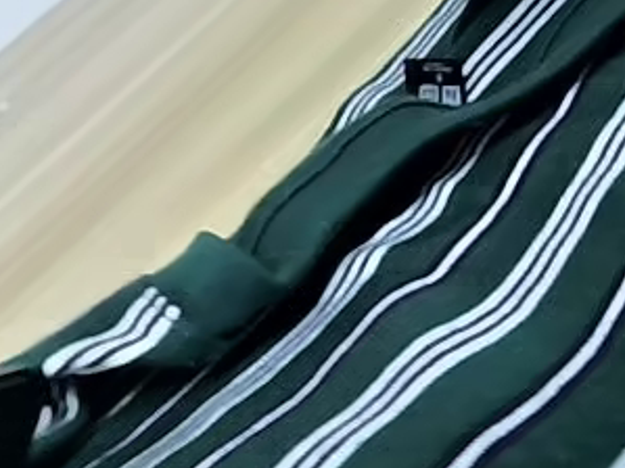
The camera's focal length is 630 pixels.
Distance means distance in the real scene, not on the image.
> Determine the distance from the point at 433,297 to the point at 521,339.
~23 millimeters
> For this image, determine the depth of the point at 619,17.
Roughly 172 millimeters.
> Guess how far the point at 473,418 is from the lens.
I'd say 106 millimeters.
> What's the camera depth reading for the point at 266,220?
The point at 266,220 sits about 176 millimeters away.
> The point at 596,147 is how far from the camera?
Looks like 150 millimeters.
